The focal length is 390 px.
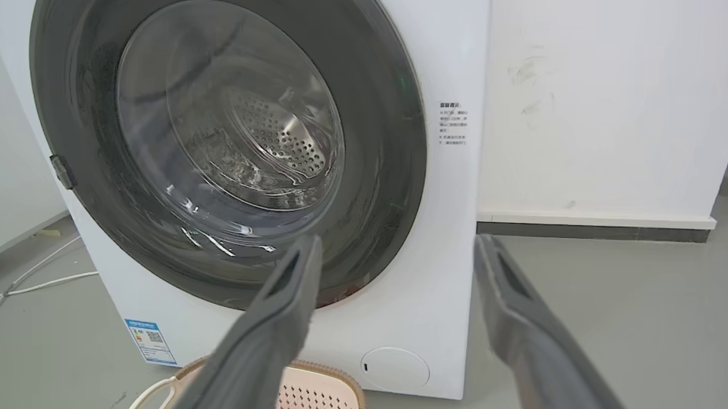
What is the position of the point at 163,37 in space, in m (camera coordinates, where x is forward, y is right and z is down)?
(0.477, -0.237, -0.197)

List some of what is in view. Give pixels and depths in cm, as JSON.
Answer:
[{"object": "door", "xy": [376, 103], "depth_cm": 39.4}]

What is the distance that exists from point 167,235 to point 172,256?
1.19 inches

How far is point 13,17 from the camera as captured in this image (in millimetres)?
484

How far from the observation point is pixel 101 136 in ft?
1.719

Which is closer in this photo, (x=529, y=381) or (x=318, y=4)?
(x=529, y=381)

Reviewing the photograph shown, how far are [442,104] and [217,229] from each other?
1.222 feet

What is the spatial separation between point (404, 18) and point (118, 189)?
0.439 m

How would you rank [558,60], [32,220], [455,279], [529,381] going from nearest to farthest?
1. [529,381]
2. [455,279]
3. [558,60]
4. [32,220]

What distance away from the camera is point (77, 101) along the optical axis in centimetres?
49.6

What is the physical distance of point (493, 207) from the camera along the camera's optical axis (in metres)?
1.101

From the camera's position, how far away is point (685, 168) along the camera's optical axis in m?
0.937

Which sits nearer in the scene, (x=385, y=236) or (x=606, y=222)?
(x=385, y=236)

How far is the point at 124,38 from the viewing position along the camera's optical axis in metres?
0.466

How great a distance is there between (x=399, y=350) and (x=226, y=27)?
0.499 metres

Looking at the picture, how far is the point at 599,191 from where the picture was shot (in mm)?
1011

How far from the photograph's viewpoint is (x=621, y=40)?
85.8 cm

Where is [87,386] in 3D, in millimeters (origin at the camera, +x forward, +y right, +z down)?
(761, -547, 361)
